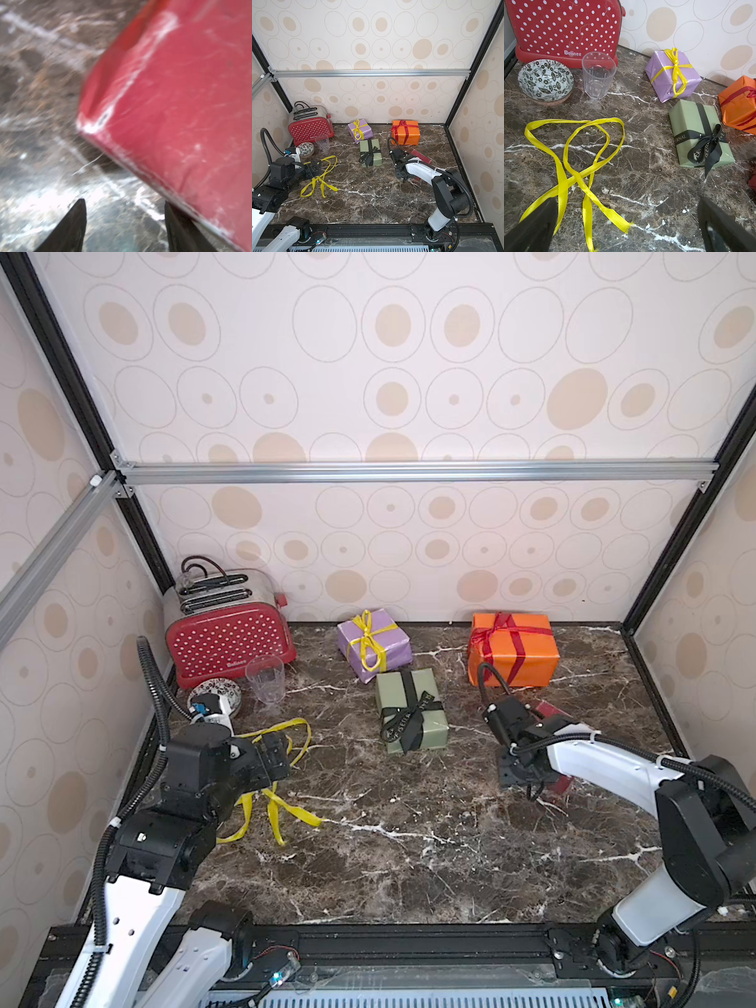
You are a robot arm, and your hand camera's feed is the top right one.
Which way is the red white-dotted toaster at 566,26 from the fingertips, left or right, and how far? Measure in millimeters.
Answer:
About 137 millimeters left, I think.
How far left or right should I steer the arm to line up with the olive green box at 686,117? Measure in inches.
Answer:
Probably 6.6 inches right.
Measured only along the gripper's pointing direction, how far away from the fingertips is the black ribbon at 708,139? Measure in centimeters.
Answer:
Roughly 24.7 centimeters.
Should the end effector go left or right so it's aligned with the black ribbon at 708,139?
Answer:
Right.
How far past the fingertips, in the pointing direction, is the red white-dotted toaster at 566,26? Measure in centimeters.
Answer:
Roughly 32.5 centimeters.
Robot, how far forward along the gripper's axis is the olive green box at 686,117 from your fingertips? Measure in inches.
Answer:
11.7 inches from the fingertips.
